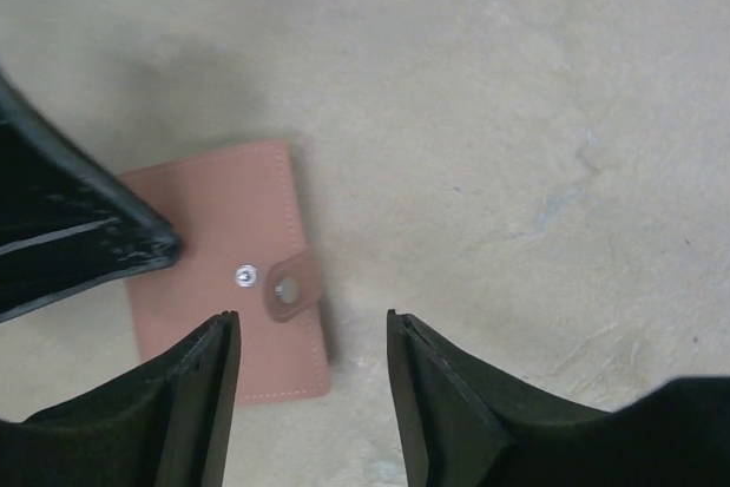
the leather cover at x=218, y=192 horizontal offset from tool tip - Left by 4 cm
approach-axis distance from the gripper tips to the leather cover - 7 cm
